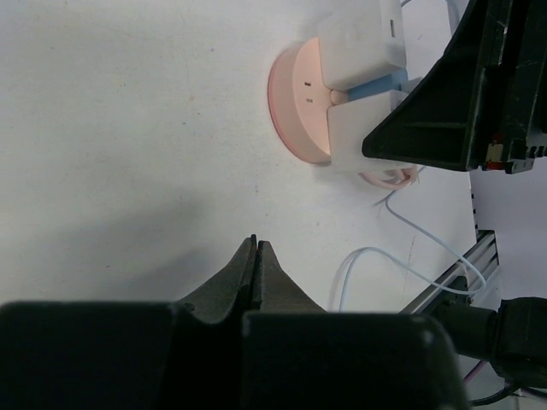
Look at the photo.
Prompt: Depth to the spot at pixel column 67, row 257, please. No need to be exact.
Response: 17 centimeters.

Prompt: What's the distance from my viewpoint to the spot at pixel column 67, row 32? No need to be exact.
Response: 17 centimeters.

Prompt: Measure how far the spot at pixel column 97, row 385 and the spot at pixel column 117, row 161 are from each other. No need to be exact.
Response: 18 centimeters.

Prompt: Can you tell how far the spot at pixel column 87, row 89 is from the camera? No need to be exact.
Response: 18 centimeters.

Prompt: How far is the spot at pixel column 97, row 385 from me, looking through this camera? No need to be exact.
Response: 3 centimeters.

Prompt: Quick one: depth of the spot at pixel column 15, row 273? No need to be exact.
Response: 16 centimeters.

